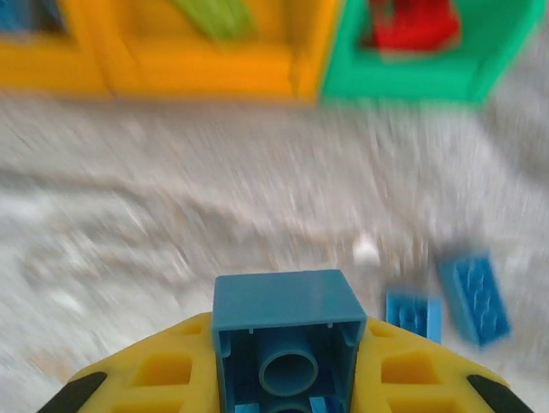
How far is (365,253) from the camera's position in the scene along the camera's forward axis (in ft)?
0.845

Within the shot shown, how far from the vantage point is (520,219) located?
0.926 ft

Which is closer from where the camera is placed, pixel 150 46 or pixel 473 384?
pixel 473 384

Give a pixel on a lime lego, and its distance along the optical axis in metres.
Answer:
(212, 10), 0.226 metres

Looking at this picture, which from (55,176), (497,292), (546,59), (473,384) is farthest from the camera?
(546,59)

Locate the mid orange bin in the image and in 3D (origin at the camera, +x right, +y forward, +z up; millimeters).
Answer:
(212, 73), at (-35, 200, 75)

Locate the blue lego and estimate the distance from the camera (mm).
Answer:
[287,336], 73 mm

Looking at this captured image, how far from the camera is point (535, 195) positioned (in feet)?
0.936

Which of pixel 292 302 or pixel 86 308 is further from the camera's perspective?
pixel 86 308

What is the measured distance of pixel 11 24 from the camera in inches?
6.90

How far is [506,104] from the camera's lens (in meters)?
0.282

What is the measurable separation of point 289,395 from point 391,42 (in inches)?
8.75

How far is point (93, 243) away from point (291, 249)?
0.129 m

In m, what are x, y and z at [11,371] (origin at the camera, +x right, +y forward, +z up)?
(-0.160, 0.215, -0.100)

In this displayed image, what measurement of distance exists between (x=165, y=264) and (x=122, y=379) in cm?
17.7

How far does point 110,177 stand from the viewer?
0.746 ft

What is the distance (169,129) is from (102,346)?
0.477 ft

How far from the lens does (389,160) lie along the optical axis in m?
0.262

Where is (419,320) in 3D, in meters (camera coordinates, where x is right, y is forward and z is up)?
(0.097, 0.235, -0.076)

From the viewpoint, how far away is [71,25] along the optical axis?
0.559ft
